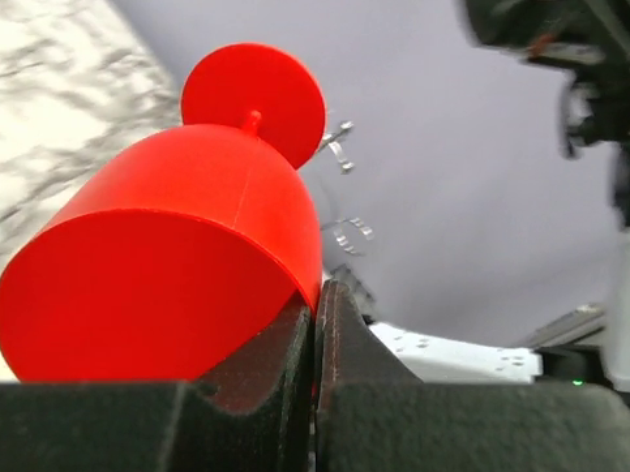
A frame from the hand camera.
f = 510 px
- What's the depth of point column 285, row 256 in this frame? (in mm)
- The depth is 123 millimeters.
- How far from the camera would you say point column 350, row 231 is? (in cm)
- 89.5 centimeters, roughly.
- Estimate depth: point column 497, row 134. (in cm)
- 74.1 centimeters, roughly.
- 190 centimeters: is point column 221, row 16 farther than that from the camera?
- No
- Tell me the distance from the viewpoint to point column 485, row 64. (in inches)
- Its depth is about 28.1 inches.
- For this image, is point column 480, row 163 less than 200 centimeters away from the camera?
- Yes
